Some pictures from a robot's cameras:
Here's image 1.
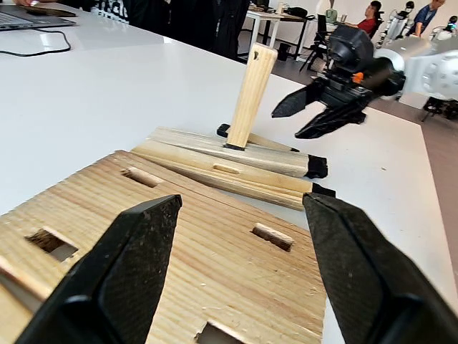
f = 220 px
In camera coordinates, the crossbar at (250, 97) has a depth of 250 millimeters.
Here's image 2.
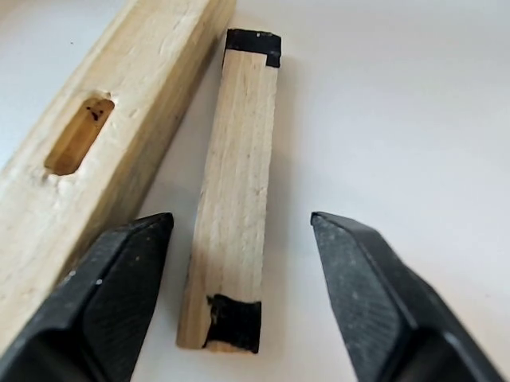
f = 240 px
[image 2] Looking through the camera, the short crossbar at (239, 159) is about 99 millimeters away.
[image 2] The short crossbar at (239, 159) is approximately 26 millimeters in width.
